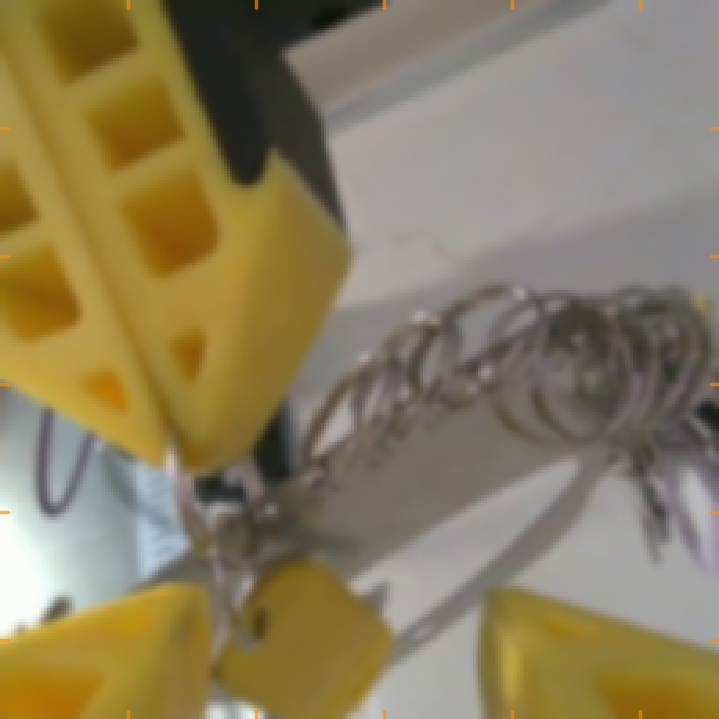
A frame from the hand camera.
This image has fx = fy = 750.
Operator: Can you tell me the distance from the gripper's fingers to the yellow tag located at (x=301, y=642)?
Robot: 0.014 m
